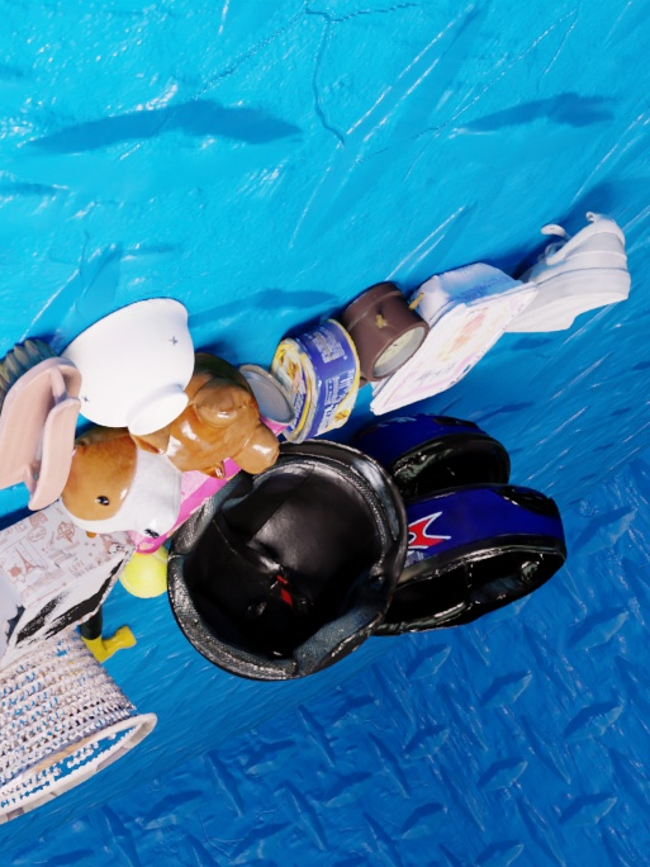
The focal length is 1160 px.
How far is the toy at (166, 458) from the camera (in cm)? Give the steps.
Endpoints: (69, 515), (253, 389)
Actual span ~ 18.6 cm
Apparent span = sqrt((253 - 69)**2 + (515 - 389)**2) = 223 px
Distance = focal length * actual span / apparent span = 1160 * 18.6 / 223 = 96.8 cm
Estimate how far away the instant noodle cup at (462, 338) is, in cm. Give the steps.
Endpoints: (500, 269), (373, 413)
Actual span ~ 19.2 cm
Apparent span = sqrt((500 - 373)**2 + (413 - 269)**2) = 192 px
Distance = focal length * actual span / apparent span = 1160 * 19.2 / 192 = 116.0 cm
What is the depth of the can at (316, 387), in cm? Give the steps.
Endpoints: (315, 320), (315, 437)
Actual span ~ 10.8 cm
Apparent span = 437 - 320 = 117 px
Distance = focal length * actual span / apparent span = 1160 * 10.8 / 117 = 107.1 cm
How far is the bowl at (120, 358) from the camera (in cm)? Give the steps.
Endpoints: (138, 301), (138, 435)
Actual span ~ 10.1 cm
Apparent span = 435 - 301 = 134 px
Distance = focal length * actual span / apparent span = 1160 * 10.1 / 134 = 87.4 cm
